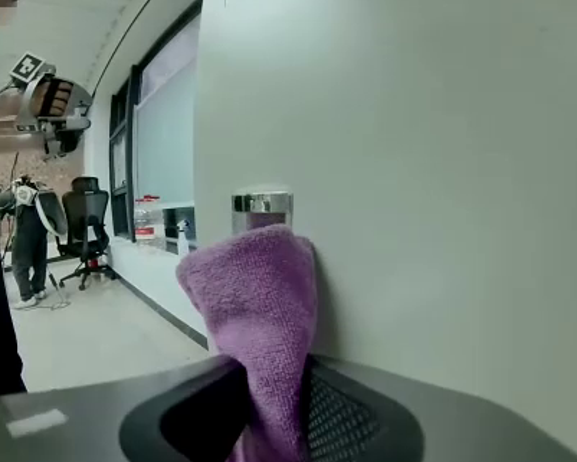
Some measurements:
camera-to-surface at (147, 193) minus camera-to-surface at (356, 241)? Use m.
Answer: ~1.973 m
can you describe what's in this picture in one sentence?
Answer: a dark gripper holds a purple cloth up against a pale flat surface, with a room with an office chair and windows off to the left.
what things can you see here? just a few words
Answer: purple cloth, gripper, office chair, window, person
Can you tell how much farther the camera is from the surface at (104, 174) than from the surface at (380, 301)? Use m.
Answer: ~2.529 m
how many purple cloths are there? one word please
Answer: one
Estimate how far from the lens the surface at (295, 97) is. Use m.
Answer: ~0.105 m
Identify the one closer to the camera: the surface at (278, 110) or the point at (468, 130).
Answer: The point at (468, 130)
